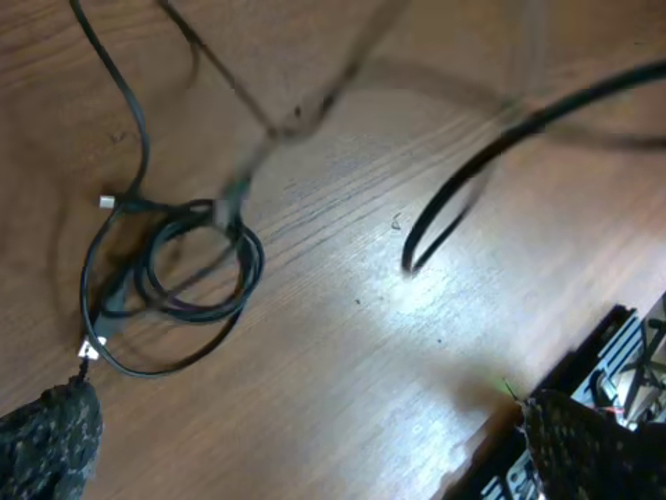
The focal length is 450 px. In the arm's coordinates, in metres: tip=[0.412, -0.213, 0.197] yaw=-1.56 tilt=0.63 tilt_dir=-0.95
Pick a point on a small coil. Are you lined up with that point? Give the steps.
Small coil: pixel (174, 278)
Where the gripper would land if it went straight down: (145, 273)
Error right in the image ≈ 0.018 m
Error up in the image ≈ -0.004 m
Image right, in the arm's axes = (cos(yaw), sin(yaw)) = (cos(-1.56), sin(-1.56)) = (0.011, -1.000)
Image up, in the arm's axes = (-sin(yaw), cos(yaw)) = (1.000, 0.011)
Move = error right × image right + error up × image up = 0.018 × (0.011, -1.000) + (-0.004) × (1.000, 0.011) = (-0.004, -0.018) m
Target = tip + move = (0.412, -0.213) + (-0.004, -0.018) = (0.408, -0.231) m
Distance to move = √((-0.004)² + (-0.018)²) = 0.018 m
Lined up (within 0.02 m)? 0.018 < 0.02, so yes
